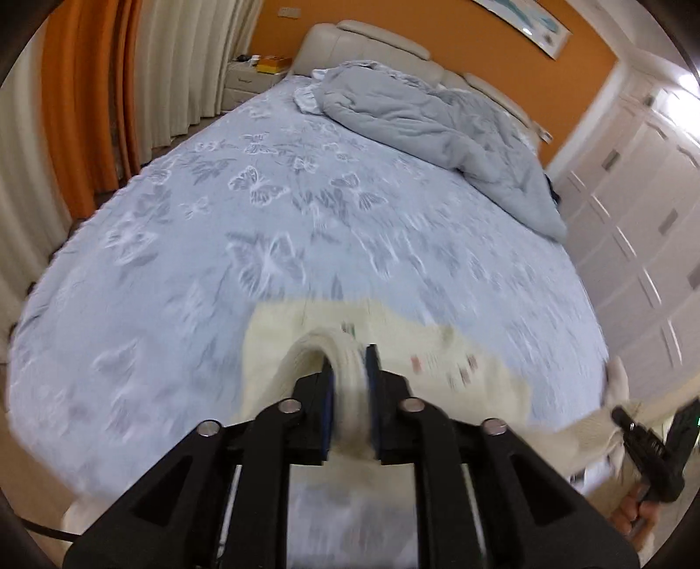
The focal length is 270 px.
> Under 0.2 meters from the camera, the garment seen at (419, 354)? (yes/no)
no
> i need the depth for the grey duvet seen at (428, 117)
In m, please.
I'd say 1.09 meters.
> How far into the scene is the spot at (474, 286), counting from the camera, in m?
Approximately 0.60 meters.
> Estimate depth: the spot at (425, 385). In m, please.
Roughly 0.39 meters from the viewpoint.
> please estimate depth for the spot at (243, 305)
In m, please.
The spot at (243, 305) sits about 0.37 meters away.
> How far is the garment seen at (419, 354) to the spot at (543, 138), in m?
2.38 meters
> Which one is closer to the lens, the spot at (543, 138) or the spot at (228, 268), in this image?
Pretty sure it's the spot at (228, 268).
